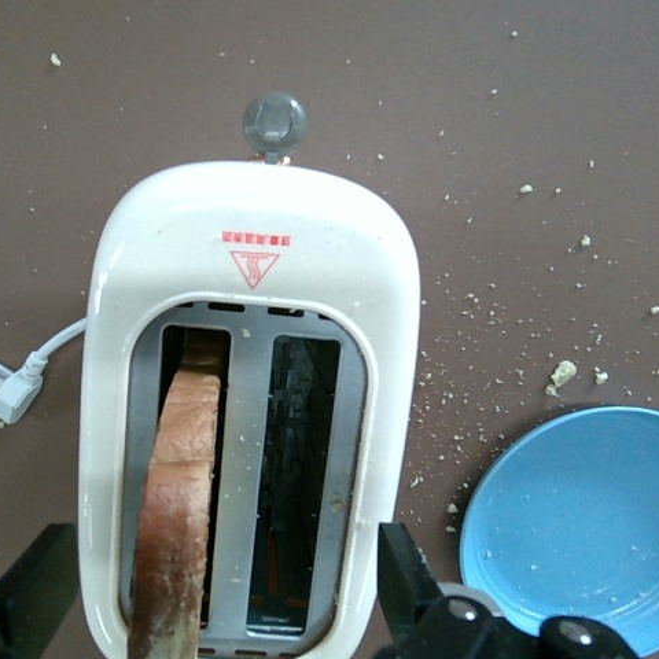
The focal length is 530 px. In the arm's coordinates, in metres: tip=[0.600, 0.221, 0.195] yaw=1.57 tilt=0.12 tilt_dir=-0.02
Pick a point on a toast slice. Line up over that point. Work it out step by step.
Toast slice: pixel (177, 508)
Going straight down, the gripper lands at: (234, 470)
Offset right in the picture: about -0.010 m
Offset up in the picture: about 0.022 m, ignoring height (the point only appears below the landing spot because of the viewpoint)
Picture right, in the arm's axes = (cos(yaw), sin(yaw)) = (cos(1.57), sin(1.57)) = (0.001, 1.000)
Picture up, in the arm's axes = (-sin(yaw), cos(yaw)) = (-1.000, 0.001)
Move = offset right * picture right + offset up * picture up = -0.010 * (0.001, 1.000) + 0.022 * (-1.000, 0.001) = (-0.022, -0.010) m
Target = tip + move = (0.600, 0.221) + (-0.022, -0.010) = (0.578, 0.211) m
Length of the move = sqrt((-0.022)^2 + (-0.010)^2) = 0.024 m
Lined up before moving (within 0.02 m)? 0.024 >= 0.02, so no
